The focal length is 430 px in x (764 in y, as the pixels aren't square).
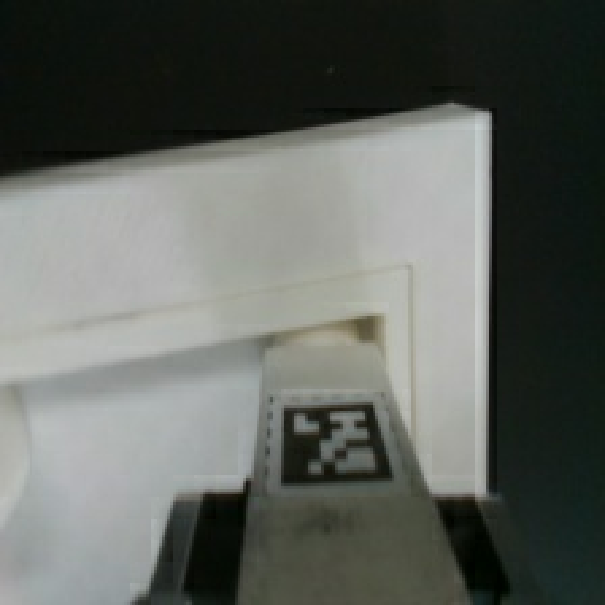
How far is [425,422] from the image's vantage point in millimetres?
121

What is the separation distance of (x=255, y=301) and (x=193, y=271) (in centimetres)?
1.7

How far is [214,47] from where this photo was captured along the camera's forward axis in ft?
0.423

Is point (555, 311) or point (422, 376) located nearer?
point (422, 376)

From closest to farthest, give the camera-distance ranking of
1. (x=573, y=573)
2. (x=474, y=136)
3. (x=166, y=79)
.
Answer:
(x=474, y=136) → (x=166, y=79) → (x=573, y=573)

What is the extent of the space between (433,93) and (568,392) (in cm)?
7.9

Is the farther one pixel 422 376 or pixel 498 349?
pixel 498 349

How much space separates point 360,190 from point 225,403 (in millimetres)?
66

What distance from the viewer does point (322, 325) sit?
0.116 meters

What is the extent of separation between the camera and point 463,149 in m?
0.110

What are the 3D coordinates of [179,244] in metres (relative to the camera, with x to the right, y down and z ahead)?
(-0.033, -0.008, 0.110)

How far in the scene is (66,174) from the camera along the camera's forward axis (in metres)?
0.116

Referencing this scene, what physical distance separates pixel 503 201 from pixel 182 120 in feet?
0.341

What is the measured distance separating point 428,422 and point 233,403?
65mm

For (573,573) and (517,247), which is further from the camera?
(573,573)

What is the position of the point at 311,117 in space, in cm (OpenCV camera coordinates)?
(0.2, -3.2, 13.3)

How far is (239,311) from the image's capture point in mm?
114

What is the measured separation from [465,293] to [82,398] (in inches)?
4.84

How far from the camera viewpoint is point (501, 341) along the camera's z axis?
0.486ft

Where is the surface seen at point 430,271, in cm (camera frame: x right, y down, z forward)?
(3.3, -0.4, 11.4)

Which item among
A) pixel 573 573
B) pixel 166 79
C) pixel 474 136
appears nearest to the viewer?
pixel 474 136

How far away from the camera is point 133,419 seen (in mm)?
146

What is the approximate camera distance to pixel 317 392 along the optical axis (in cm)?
9.2
